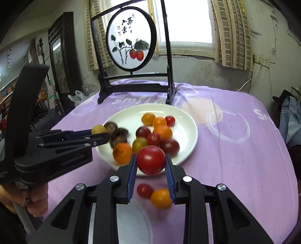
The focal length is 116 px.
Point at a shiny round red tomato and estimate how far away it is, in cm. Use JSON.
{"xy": [150, 160], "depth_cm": 10.5}
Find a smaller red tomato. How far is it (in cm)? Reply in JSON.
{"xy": [144, 190], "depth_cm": 17.6}
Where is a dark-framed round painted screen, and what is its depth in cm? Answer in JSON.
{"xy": [131, 45], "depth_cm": 36.4}
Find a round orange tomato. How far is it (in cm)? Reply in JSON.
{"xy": [160, 198], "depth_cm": 15.6}
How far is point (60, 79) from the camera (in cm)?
121.2
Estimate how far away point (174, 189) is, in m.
0.067
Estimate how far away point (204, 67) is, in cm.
84.0
